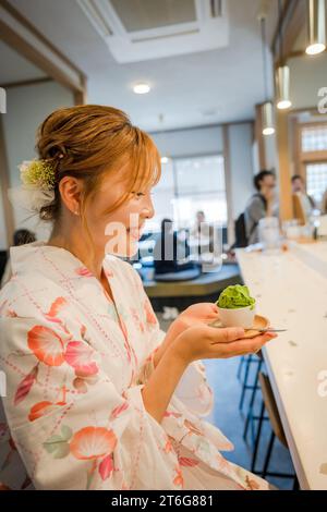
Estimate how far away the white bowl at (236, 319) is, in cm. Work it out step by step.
Opposite edges: (218, 317), (255, 315)
Physical size ≈ 6.6 cm
Apparent size = √((255 - 218)² + (317 - 315)²) = 37 px
Focal length ≈ 340 px
Distance from the camera = focal length · physical size / apparent size = 340 · 6.6 / 37 = 60.6 cm
